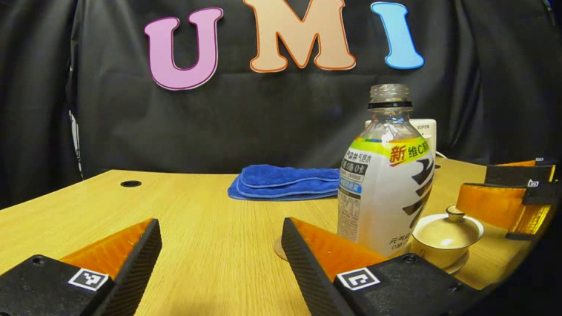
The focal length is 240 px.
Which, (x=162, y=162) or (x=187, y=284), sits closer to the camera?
(x=187, y=284)

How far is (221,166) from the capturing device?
687mm

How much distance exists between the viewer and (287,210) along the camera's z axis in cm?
40.0

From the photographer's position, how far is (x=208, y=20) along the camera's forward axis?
58.2 cm

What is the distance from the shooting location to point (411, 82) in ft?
2.29

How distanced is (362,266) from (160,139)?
2.244 ft

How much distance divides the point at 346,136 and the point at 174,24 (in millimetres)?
672

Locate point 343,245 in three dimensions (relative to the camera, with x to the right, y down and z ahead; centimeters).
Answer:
(3.8, 5.6, 12.5)

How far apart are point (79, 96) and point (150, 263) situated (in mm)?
794

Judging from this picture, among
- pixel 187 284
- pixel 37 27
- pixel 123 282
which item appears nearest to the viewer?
pixel 123 282

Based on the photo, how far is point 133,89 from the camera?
592 millimetres

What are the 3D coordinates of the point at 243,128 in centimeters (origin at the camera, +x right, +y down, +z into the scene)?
(-10.7, -9.6, 67.3)

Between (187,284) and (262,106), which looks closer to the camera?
(187,284)

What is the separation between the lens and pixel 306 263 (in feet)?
0.37

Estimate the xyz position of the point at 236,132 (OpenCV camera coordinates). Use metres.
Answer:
(-0.127, -0.083, 0.672)

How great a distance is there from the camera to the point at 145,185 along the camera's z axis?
477mm

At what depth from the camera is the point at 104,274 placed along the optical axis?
65 millimetres

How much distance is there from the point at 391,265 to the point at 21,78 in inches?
38.00

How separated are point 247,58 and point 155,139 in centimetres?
39.4

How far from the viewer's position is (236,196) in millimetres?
448

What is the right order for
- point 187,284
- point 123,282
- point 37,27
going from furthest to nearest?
point 37,27 > point 187,284 > point 123,282

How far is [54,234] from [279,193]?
38.9cm

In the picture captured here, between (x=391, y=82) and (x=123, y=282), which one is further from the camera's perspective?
(x=391, y=82)
